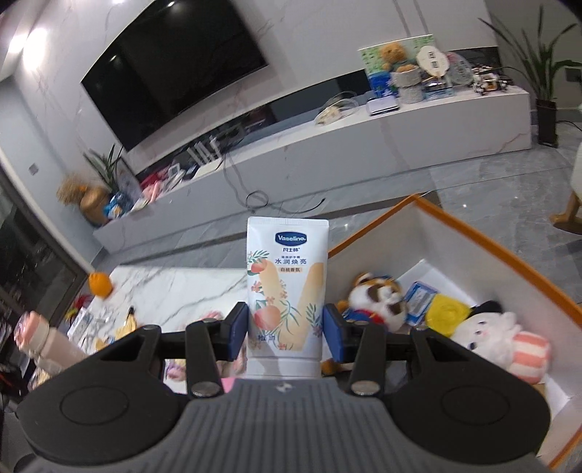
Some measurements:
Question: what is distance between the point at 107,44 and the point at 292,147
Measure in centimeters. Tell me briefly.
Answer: About 148.2 cm.

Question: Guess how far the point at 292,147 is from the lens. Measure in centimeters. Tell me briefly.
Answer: Around 126.7 cm.

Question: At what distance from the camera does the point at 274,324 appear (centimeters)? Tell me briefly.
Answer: About 12.7 cm.

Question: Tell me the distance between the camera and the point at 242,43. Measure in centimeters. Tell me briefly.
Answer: 105.2 cm from the camera.

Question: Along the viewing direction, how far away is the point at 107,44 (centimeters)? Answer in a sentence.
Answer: The camera is 110.8 cm from the point at 107,44.

